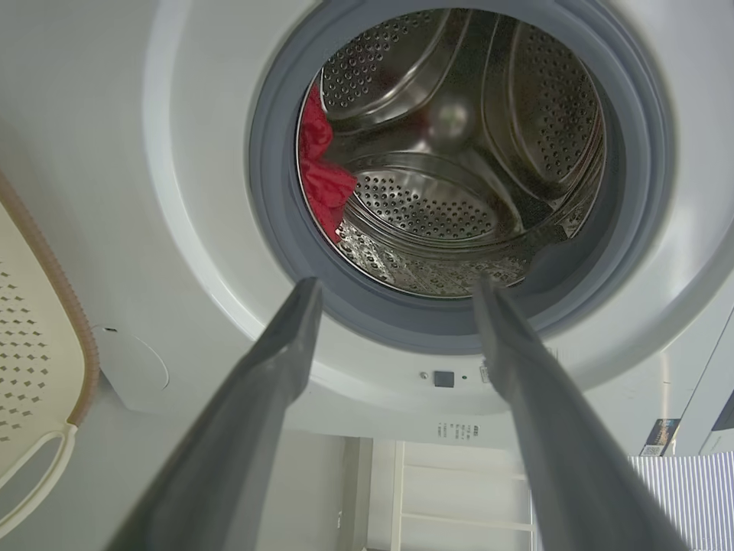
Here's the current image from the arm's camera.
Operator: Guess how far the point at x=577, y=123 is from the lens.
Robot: About 56.1cm.
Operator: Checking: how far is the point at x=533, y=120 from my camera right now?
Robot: About 58.1cm.
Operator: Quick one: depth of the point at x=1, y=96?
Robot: About 33.7cm.
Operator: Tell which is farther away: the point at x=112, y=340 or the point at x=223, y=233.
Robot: The point at x=112, y=340.
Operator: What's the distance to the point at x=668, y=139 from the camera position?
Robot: About 25.3cm.
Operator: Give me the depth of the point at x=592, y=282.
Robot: About 32.0cm.
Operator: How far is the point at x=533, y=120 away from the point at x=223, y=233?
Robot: About 50.0cm.
